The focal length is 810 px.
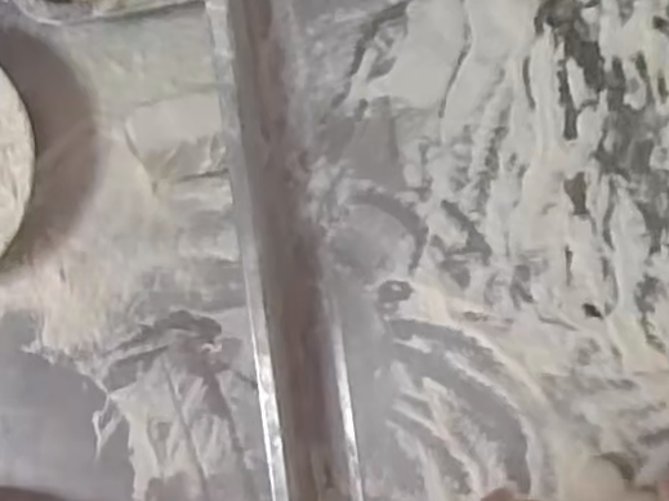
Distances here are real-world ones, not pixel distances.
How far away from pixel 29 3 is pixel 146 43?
0.079 m

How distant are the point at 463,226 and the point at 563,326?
3.34 inches

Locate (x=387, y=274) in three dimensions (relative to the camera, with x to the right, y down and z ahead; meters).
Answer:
(0.030, 0.016, 0.492)

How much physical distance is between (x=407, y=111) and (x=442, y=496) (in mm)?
229

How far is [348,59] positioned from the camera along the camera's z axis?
1.628 feet

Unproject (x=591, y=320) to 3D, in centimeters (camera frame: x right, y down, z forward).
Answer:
(14.9, 4.4, 50.1)

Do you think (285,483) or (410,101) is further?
(410,101)

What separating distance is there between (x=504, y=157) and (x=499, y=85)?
0.134ft

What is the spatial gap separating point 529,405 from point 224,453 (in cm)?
18.8

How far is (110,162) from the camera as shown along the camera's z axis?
53.8 centimetres

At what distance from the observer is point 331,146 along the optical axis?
496 mm

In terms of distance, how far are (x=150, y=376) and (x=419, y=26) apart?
264mm

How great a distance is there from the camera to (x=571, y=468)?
48.9cm

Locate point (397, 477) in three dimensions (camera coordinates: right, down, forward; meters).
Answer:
(0.038, 0.139, 0.489)

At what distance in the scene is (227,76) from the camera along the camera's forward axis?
1.453 feet

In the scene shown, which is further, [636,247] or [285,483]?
[636,247]

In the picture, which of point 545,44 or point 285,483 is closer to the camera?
point 285,483

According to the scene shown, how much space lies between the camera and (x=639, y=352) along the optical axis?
499 mm

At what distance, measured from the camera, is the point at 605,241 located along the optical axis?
1.644 ft

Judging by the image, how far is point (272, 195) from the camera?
19.18 inches

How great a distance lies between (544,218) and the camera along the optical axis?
0.499 meters
